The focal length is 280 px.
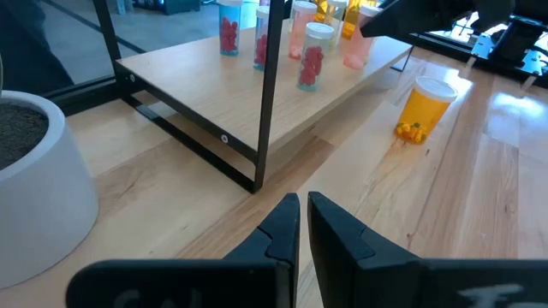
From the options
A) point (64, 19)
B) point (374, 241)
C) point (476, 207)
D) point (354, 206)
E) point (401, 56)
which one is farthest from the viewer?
point (64, 19)

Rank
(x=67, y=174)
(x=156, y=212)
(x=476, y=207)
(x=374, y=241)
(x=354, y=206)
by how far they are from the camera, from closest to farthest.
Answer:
(x=374, y=241) < (x=67, y=174) < (x=156, y=212) < (x=354, y=206) < (x=476, y=207)

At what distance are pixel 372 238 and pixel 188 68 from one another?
0.869 ft

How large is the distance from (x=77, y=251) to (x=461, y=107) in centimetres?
48.9

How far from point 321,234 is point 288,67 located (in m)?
0.272

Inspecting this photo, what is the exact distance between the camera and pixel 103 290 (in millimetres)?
36

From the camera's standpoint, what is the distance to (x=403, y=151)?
1.004 ft

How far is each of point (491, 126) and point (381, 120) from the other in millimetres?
168

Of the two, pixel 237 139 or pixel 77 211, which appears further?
pixel 237 139

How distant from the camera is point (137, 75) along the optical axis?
25.8 centimetres

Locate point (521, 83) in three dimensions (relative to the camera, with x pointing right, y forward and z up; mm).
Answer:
(469, 524, 141)

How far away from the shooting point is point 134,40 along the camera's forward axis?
2101 mm

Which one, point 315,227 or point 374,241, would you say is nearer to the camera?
point 374,241

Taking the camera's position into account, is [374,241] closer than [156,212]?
Yes

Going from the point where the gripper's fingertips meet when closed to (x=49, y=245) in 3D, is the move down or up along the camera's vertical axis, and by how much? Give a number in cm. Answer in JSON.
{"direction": "down", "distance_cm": 3.0}

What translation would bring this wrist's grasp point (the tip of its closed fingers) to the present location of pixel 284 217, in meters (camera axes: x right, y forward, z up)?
(-0.008, -0.029, 0.001)

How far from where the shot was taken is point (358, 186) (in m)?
0.253

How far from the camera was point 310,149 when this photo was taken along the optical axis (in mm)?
285

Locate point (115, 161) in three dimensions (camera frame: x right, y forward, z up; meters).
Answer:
(-0.136, 0.232, -0.004)

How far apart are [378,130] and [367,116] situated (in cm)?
3.0

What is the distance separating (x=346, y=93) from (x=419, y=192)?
123mm

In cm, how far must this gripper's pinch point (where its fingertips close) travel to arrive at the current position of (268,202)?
11.8

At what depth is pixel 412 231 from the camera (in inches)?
8.82

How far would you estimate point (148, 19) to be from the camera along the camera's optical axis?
8.127 ft

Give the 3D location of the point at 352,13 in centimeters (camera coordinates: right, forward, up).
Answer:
(11.0, 40.1, 20.9)

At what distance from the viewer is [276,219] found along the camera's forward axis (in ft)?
0.263

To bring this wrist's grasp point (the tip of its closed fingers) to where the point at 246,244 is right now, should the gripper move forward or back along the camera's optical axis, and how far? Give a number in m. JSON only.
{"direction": "back", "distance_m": 0.044}
